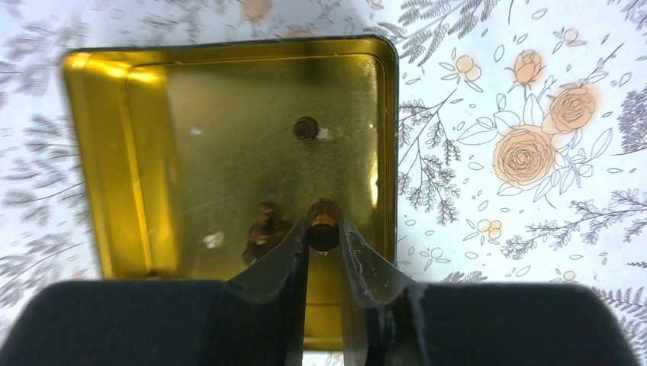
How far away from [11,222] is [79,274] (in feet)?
0.200

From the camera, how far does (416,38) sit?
202 mm

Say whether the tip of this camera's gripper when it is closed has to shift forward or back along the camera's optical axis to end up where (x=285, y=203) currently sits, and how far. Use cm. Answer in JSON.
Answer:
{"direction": "forward", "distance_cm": 7.5}

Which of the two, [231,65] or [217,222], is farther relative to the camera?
[217,222]

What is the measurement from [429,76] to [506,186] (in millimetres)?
89

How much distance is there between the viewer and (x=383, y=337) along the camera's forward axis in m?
0.050

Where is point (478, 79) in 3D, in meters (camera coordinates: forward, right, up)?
(0.205, 0.095, 0.067)

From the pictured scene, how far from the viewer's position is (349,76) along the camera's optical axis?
0.674 ft

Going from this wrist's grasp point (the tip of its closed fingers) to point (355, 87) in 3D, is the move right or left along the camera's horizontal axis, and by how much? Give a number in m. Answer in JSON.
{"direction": "right", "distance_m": 0.019}

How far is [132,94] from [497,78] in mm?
234

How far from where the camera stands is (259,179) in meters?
0.222

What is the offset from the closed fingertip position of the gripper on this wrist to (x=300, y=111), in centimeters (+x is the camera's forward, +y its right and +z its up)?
(6.2, -1.6, 6.6)

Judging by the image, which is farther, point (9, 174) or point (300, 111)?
point (9, 174)

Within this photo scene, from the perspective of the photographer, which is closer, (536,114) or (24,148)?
(536,114)

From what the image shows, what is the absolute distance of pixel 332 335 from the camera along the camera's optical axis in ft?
0.776

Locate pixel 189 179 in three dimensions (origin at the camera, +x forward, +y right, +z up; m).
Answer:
(0.224, -0.093, 0.005)

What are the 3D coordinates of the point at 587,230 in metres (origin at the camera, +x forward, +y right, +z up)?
(0.221, 0.177, -0.030)

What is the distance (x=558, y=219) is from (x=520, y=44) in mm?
118

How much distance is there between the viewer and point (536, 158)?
213mm

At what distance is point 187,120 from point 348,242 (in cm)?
15.7

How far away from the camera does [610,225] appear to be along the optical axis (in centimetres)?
22.0

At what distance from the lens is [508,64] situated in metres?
0.202

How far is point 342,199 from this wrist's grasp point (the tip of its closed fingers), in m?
0.074

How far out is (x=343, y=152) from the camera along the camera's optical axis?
0.215 metres

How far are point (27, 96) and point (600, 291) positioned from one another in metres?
0.418
